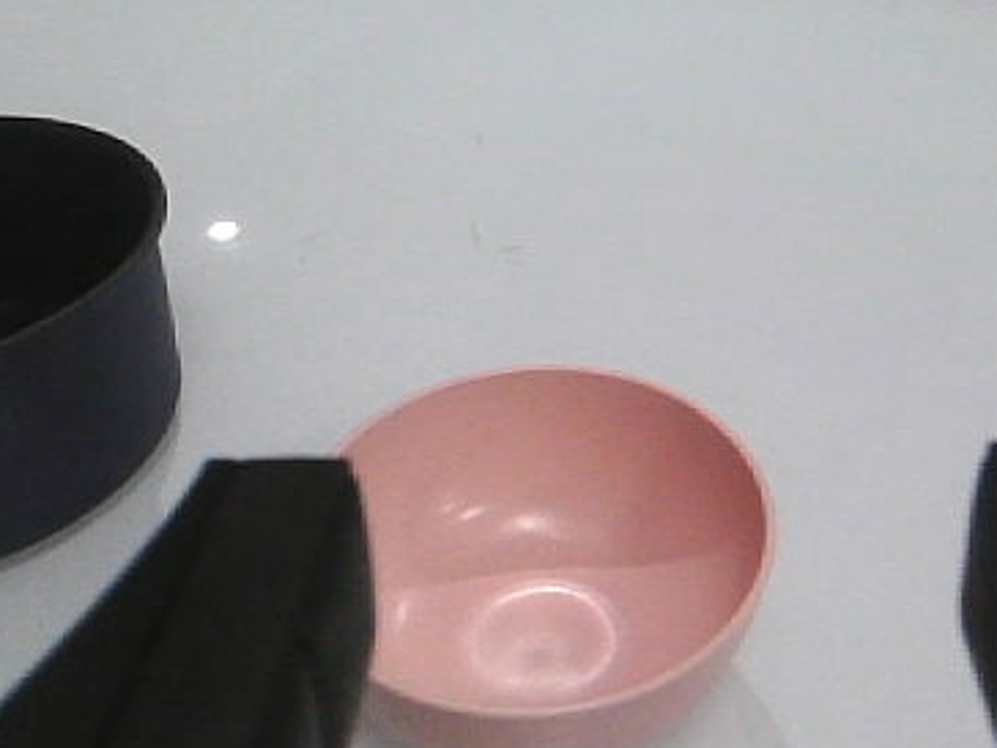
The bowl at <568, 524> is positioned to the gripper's left.
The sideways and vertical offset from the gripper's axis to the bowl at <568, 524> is 2.6 centimeters to the left and 17.8 centimeters down.
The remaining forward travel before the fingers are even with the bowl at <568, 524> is 25.9 centimeters.
